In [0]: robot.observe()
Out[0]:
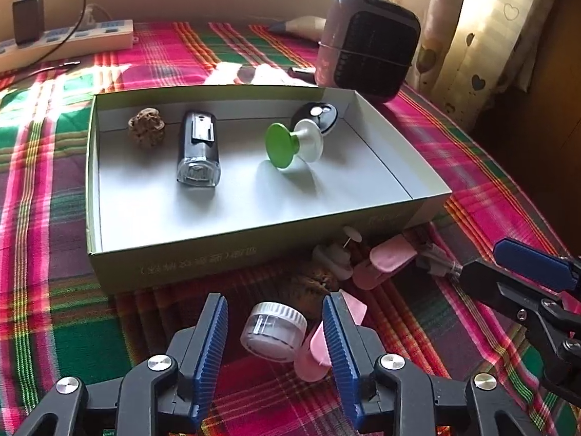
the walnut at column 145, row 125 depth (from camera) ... 19.5 cm
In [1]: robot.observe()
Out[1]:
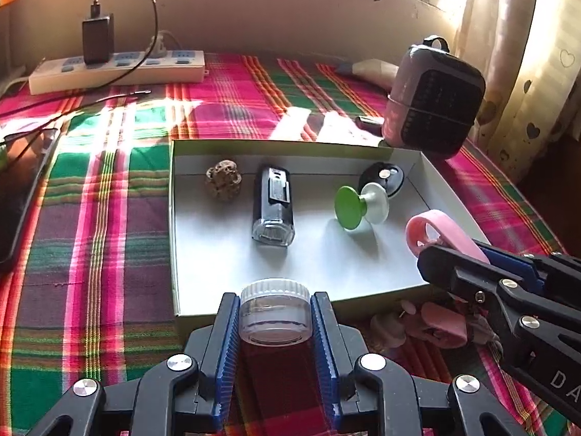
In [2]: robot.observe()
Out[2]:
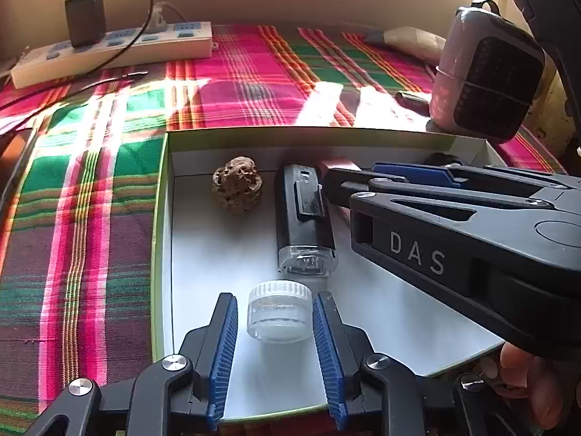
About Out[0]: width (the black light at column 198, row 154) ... 2.5 cm
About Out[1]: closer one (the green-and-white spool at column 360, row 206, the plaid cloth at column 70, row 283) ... the plaid cloth
